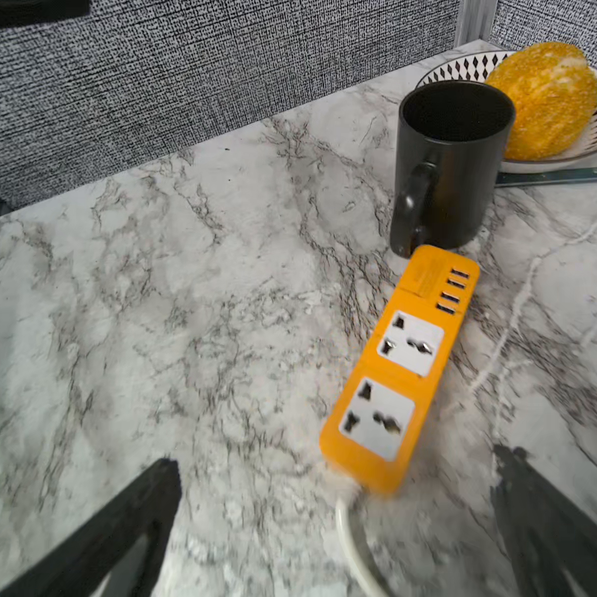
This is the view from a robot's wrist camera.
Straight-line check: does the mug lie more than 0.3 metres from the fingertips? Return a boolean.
False
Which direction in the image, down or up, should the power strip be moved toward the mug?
up
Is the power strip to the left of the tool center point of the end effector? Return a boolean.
False
